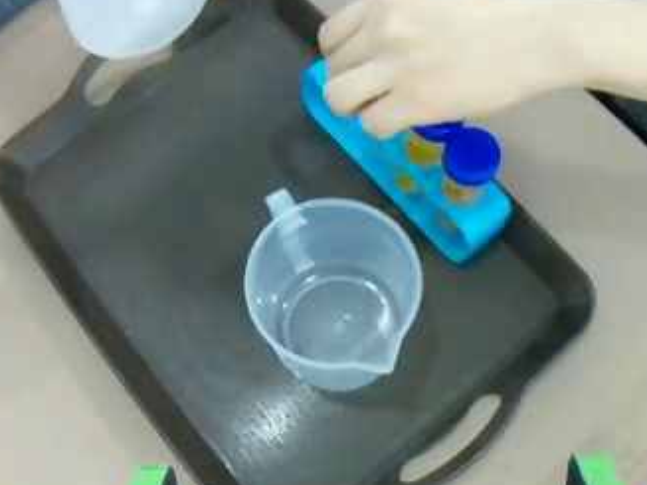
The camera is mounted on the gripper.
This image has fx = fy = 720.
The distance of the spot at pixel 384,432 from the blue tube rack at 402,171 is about 0.175 m.
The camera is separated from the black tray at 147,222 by 0.523 m.
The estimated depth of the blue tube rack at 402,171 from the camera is 0.481 m.
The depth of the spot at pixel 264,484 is 0.454 m.
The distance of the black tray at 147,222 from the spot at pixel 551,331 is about 0.301 m.
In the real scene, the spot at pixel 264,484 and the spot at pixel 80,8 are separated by 0.312 m, point to point.
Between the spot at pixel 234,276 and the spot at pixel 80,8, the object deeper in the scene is the spot at pixel 234,276.
